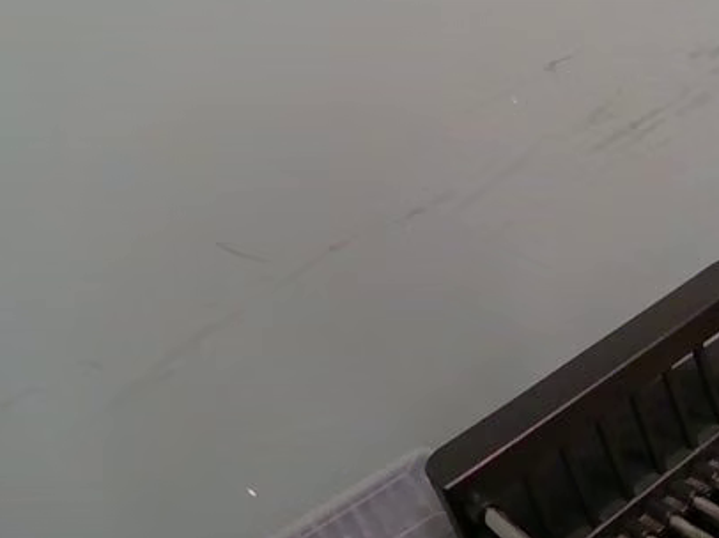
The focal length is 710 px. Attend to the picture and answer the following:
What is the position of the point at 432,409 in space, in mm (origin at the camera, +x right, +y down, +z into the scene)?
(52, 97, 495)

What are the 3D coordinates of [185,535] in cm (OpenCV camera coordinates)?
(-11.2, 17.3, 48.8)

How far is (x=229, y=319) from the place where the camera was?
1.425ft

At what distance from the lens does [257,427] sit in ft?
1.532

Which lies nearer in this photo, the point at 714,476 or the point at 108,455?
the point at 714,476

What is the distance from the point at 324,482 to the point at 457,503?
0.138 metres

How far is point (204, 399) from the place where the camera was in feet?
1.483

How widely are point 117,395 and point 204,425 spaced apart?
55mm

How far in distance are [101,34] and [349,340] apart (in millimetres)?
226

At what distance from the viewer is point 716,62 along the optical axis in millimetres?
455

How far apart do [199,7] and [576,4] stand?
22.2cm

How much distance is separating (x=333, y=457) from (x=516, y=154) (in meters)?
0.236

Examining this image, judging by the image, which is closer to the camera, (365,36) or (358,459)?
(365,36)

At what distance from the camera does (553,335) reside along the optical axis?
1.634 feet

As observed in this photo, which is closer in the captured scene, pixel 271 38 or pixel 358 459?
pixel 271 38

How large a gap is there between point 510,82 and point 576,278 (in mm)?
153

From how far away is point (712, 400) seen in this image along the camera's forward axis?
394 millimetres

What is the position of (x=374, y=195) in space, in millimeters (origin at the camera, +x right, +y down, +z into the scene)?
(10, -44, 422)

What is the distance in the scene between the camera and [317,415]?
474mm

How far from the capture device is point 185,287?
422 millimetres

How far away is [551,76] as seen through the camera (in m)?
0.423
